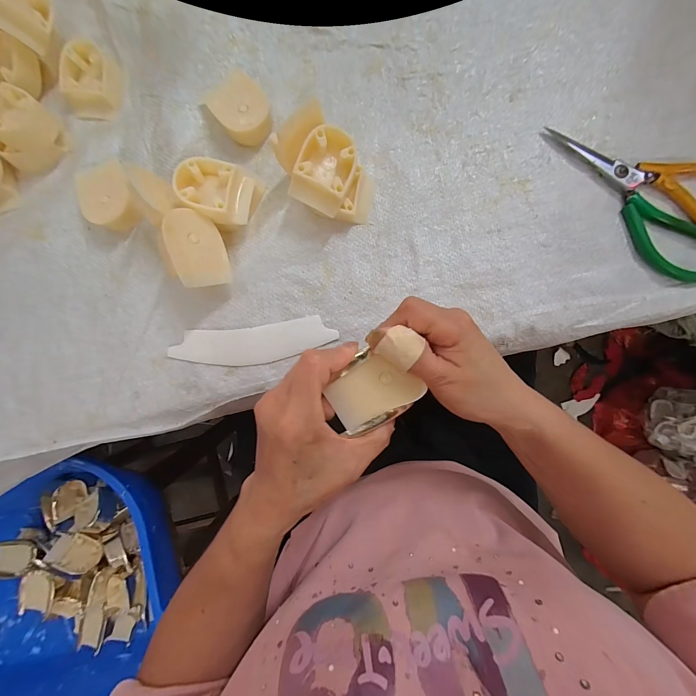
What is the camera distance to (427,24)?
303 mm

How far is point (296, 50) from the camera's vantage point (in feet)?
1.012

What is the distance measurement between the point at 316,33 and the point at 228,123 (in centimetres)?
13.0

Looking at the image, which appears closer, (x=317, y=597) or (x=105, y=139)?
(x=317, y=597)

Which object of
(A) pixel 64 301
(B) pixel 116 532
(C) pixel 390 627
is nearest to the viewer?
(C) pixel 390 627

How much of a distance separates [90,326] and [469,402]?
347 mm

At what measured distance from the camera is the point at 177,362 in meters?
0.295

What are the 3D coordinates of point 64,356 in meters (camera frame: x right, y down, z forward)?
(-0.278, 0.008, 0.305)

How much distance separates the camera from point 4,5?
271mm

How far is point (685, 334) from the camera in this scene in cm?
71.7

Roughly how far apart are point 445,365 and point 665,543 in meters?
0.185

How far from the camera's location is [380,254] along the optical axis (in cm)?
29.5

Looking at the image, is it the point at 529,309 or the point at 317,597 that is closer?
the point at 317,597

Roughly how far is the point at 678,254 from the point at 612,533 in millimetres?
258

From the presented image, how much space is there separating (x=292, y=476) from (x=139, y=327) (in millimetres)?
220

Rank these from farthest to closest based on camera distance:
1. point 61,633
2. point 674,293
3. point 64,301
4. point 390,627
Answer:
1. point 61,633
2. point 64,301
3. point 674,293
4. point 390,627

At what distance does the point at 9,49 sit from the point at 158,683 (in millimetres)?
537

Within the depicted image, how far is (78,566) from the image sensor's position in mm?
437

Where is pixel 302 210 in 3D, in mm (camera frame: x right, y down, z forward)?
(-44, -131, 297)

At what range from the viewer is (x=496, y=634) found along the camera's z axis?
165 millimetres

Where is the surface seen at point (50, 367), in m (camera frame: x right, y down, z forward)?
(-0.294, 0.019, 0.308)

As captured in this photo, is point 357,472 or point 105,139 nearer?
point 357,472

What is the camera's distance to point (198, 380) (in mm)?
295
